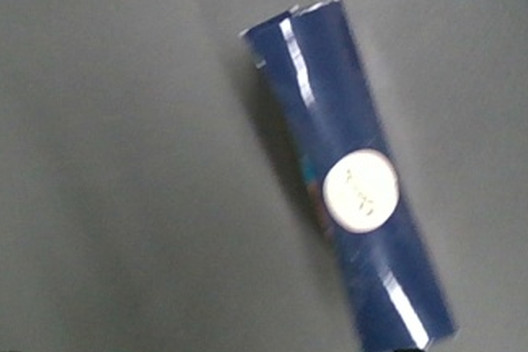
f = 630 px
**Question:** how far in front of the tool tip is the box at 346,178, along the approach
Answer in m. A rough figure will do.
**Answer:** around 0.10 metres

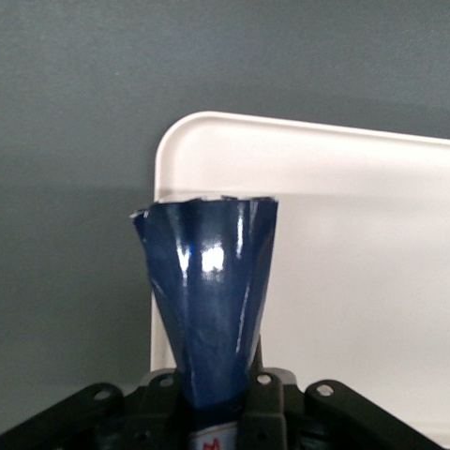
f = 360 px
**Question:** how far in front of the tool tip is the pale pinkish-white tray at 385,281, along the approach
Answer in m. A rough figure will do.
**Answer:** around 0.09 metres

